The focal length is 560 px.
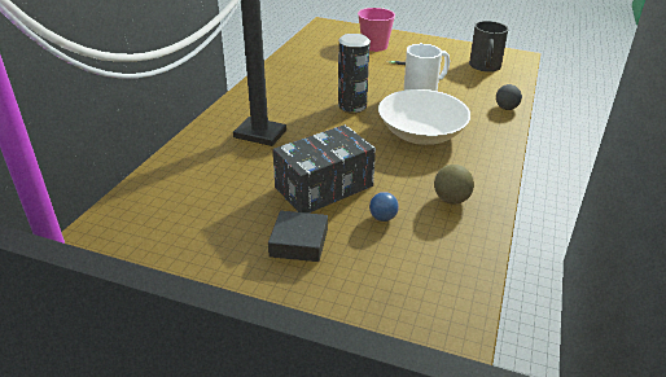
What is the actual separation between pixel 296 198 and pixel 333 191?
0.05m

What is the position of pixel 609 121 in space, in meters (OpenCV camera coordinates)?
(0.641, -0.155, 1.242)

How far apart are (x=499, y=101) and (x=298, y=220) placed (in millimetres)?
480

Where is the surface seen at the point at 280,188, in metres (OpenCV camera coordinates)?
(-0.074, -0.001, 0.810)

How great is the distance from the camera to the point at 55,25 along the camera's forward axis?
39.95 inches

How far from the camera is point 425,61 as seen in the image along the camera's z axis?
981mm

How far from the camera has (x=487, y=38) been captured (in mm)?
1100

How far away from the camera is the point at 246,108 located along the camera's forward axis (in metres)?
1.01

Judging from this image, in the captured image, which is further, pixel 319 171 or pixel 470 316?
pixel 319 171

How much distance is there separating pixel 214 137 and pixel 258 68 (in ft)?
0.49

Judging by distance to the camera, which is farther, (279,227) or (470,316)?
(279,227)

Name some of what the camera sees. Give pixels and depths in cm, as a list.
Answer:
- can [353, 73]: 94.8 cm
- ball [454, 184]: 76.0 cm
- cup [376, 27]: 117.4 cm
- mug [487, 45]: 111.0 cm

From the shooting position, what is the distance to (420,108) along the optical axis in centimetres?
98.4

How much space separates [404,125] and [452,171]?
0.716 feet

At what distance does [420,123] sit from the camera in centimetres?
96.6

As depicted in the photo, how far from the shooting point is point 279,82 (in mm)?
1094

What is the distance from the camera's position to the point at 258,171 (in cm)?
86.0
